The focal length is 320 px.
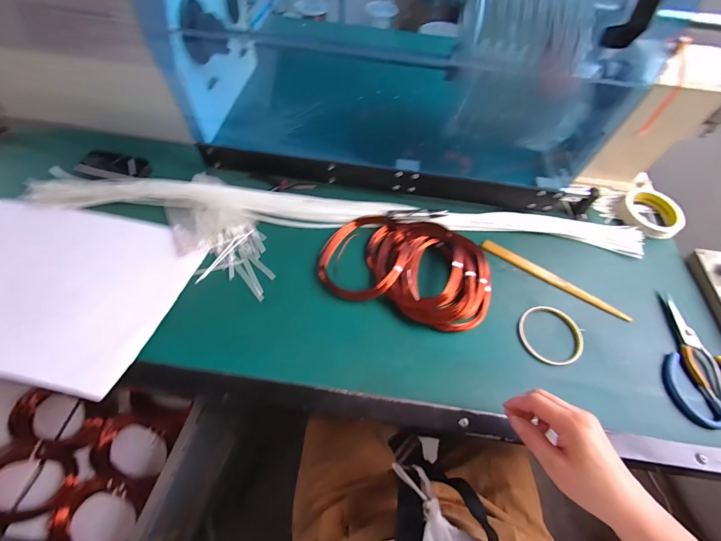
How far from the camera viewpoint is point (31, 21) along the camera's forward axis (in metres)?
0.525

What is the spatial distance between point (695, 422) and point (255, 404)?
1.000 m

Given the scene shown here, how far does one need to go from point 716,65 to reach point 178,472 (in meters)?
1.102

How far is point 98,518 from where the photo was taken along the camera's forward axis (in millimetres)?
607

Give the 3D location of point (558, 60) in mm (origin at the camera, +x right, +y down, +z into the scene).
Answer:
(281, -298, 459)

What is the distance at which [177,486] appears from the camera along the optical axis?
0.595m

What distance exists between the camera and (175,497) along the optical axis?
1.977 feet

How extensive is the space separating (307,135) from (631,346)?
63.9cm

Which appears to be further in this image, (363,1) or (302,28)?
(363,1)

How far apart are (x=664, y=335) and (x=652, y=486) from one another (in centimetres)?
100.6

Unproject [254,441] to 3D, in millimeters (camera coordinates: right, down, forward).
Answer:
(-326, 523, 990)

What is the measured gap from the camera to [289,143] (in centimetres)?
62.7

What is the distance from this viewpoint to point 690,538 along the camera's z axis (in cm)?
25.8

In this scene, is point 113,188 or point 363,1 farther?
point 363,1

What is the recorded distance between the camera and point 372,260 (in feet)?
1.620

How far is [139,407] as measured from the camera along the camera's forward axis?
0.687m

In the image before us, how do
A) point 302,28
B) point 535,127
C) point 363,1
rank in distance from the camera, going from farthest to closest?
point 363,1 > point 302,28 > point 535,127

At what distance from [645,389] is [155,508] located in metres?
0.767

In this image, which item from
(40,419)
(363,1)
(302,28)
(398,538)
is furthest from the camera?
(363,1)

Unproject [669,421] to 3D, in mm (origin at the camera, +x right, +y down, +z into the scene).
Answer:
(391, 191, 409)

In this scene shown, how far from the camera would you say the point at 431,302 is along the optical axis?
0.453 meters

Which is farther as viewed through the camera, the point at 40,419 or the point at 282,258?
the point at 40,419

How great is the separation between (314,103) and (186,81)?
9.03 inches
